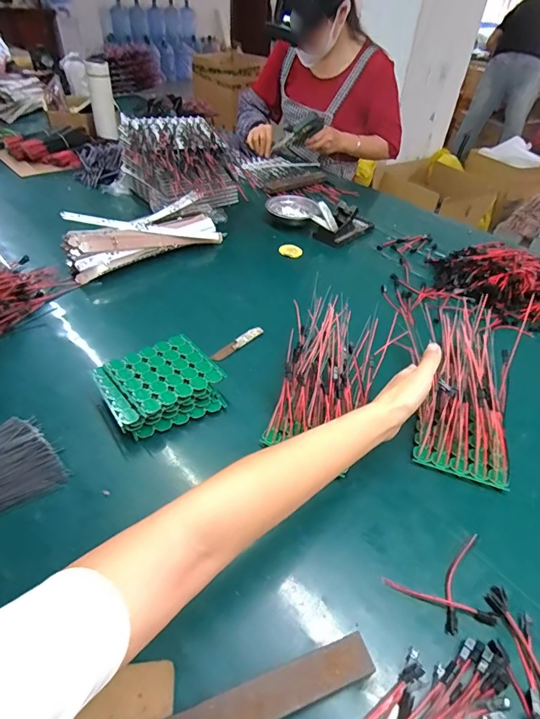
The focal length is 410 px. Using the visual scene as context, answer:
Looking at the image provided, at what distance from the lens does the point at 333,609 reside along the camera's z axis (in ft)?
1.24

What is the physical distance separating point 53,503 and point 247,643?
0.822 ft

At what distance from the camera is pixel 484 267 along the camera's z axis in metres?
0.79

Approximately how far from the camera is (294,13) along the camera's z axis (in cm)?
106.6

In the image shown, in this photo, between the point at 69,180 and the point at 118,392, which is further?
the point at 69,180

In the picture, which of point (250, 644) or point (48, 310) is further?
point (48, 310)

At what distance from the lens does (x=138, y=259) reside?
0.79 m

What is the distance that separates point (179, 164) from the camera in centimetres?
85.0

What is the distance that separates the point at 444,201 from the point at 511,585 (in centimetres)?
232.6

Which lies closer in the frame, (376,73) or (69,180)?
(69,180)

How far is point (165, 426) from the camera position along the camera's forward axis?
512 mm

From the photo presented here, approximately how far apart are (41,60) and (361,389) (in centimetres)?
243.2

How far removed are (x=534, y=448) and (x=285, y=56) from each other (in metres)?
1.38

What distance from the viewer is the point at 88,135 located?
1236mm

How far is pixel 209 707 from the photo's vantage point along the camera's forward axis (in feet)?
1.00

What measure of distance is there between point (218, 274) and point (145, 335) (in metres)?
0.21

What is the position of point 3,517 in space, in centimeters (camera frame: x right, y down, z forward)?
(-27.7, 16.4, 43.0)

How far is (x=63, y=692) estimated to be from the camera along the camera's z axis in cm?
20.5

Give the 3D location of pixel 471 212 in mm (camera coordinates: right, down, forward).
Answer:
(1209, -885, 2489)

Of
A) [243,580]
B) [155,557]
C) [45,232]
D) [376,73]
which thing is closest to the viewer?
[155,557]

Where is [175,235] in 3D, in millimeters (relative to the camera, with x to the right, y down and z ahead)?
(-192, -254, 846)

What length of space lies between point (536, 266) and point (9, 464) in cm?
96.7

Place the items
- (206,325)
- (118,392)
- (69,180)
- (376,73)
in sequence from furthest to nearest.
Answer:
(376,73) → (69,180) → (206,325) → (118,392)
